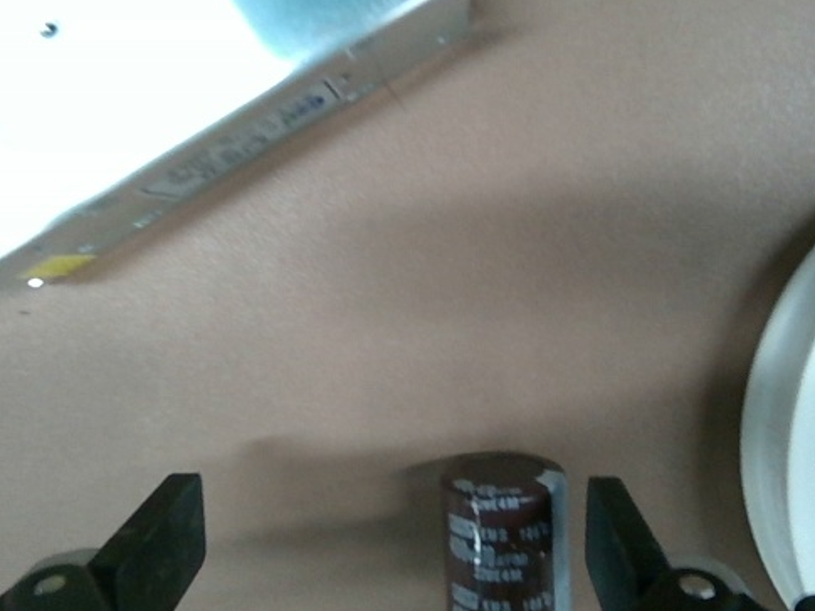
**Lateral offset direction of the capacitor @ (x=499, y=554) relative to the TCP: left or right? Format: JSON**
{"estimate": "right"}

